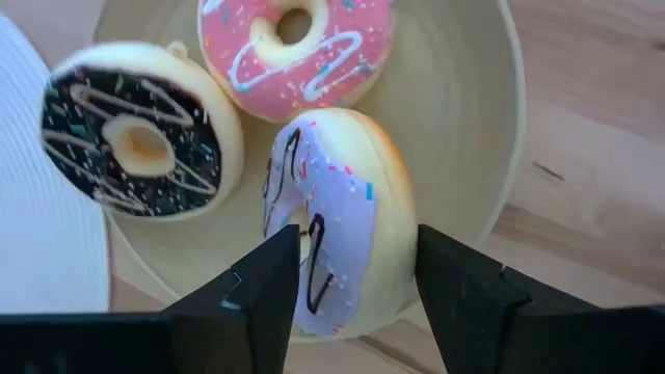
1. Where is the lilac-frosted donut at [338, 217] vertically relative to where my hand is pointing, in the wrist camera image? Use a full sentence.
According to the wrist camera, the lilac-frosted donut at [338, 217] sits relative to the claw's center line at 0.017 m up.
2. Left or right of the gripper: the beige plate at [488, 124]? Use a full sentence.
To bring the tool in line with the beige plate at [488, 124], nudge it right.
3. What lateral correction lines the TCP up with the lilac-frosted donut at [338, 217]? Use a full sentence.
The lateral offset of the lilac-frosted donut at [338, 217] from the gripper fingertips is 0.009 m left.
4. Determine the axial distance between the fingertips and the beige plate at [488, 124]. Use a full sentence.
The approach depth from the fingertips to the beige plate at [488, 124] is about 0.037 m.
5. The beige plate at [488, 124]: does the gripper go up or down in its camera picture to point straight at it? Use a full sentence.
In the gripper's camera frame, the direction toward the beige plate at [488, 124] is up.
